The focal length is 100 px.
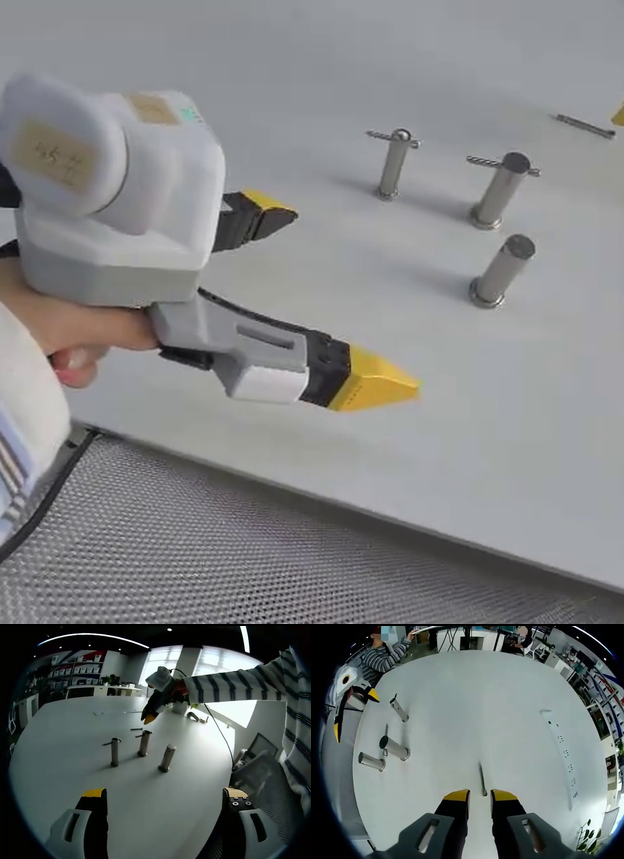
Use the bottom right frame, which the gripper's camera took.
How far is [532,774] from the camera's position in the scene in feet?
0.542

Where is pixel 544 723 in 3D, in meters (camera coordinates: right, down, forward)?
(0.175, -0.054, 0.213)

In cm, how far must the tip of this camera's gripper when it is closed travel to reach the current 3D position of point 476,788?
2.6

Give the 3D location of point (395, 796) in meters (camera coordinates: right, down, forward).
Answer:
(-0.144, 0.093, 0.128)

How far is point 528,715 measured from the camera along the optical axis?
0.700 feet

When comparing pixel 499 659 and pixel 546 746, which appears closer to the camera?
pixel 546 746

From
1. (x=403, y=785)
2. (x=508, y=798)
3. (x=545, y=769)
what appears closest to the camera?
(x=508, y=798)

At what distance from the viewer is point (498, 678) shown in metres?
0.257

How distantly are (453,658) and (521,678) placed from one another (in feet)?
0.911

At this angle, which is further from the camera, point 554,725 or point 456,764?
point 554,725

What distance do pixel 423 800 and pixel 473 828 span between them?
9.2cm

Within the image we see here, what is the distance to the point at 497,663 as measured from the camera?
303 millimetres

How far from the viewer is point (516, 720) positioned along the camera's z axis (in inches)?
8.02

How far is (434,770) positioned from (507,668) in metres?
0.407

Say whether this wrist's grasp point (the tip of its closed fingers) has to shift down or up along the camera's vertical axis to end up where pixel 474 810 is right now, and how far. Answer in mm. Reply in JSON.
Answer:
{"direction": "down", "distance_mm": 41}

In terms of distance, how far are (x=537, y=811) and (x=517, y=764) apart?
0.108 metres

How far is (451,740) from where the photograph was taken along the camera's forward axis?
175 millimetres

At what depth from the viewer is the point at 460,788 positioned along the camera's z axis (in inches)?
5.85

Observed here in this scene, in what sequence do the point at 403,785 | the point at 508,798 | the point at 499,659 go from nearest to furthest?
the point at 508,798 → the point at 403,785 → the point at 499,659

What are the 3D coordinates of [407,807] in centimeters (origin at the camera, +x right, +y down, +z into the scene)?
(-11.7, 10.9, 12.4)

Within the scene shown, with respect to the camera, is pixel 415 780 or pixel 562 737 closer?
pixel 415 780

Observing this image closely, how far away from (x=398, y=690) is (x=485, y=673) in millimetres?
273

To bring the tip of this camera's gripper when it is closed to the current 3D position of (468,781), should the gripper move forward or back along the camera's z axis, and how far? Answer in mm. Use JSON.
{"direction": "forward", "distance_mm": 28}

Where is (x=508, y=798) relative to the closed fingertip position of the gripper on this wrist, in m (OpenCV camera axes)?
(0.027, -0.012, -0.043)

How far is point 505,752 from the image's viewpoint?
17.6cm

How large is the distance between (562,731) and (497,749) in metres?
0.218

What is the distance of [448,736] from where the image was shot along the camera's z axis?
17.7 centimetres
